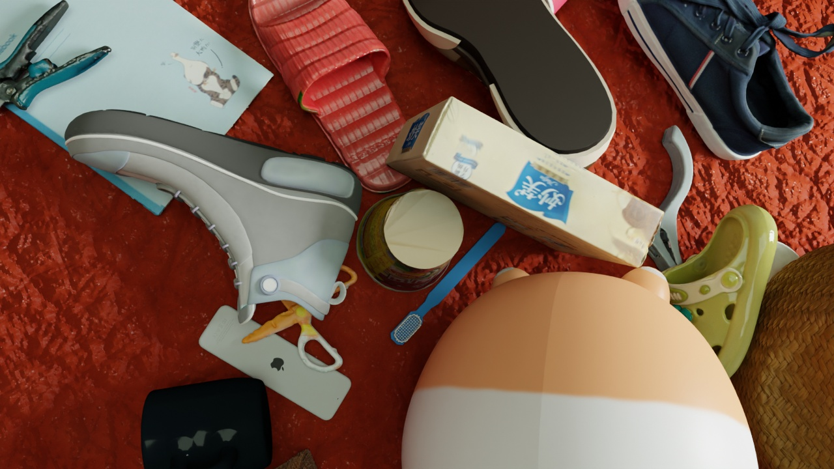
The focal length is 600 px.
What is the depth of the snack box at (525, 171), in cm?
53.4
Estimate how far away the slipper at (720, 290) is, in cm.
58.1
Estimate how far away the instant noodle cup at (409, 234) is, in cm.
55.1
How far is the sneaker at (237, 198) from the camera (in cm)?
53.0
